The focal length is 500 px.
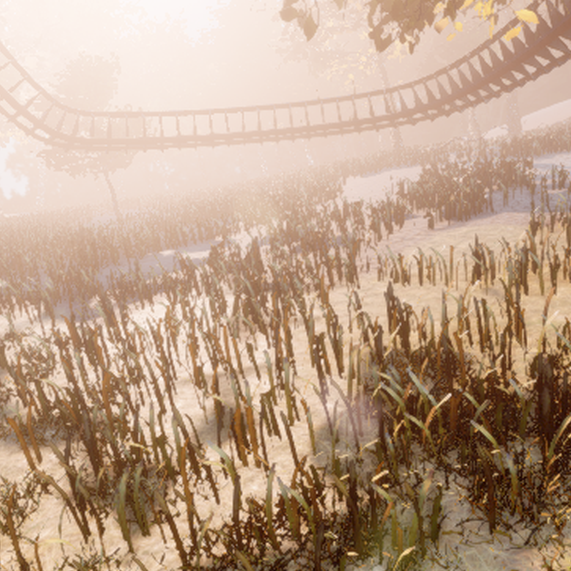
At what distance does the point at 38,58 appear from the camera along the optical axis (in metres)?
45.8

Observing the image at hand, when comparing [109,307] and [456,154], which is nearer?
[109,307]

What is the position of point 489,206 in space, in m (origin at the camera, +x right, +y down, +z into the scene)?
(8.58, -3.25, 20.95)

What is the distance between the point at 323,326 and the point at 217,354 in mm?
2521

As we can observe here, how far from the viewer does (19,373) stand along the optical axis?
33.3 feet

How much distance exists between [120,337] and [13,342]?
349cm

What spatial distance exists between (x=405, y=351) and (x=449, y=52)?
162 ft

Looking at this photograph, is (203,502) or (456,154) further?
(456,154)

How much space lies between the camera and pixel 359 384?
8202mm

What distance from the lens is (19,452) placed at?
870 cm

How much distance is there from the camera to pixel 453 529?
18.4ft

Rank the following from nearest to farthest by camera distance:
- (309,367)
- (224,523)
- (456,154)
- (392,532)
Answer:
(392,532), (224,523), (309,367), (456,154)

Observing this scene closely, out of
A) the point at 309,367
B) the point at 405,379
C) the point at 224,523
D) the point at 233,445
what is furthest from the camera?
the point at 309,367

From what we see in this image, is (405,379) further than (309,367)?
No

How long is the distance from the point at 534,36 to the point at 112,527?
1933cm

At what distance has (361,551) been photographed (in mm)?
5223

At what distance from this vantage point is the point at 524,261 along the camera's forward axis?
39.1ft

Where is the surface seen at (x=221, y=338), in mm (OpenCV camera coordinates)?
(-1530, 1305, 12077)

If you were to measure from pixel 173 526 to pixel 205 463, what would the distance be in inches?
29.3

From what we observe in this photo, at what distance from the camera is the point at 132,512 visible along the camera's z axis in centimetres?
672

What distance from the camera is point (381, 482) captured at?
6.23 meters

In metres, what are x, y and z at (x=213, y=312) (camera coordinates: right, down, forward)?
(-1.99, 0.77, 14.01)

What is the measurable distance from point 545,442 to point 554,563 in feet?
4.81
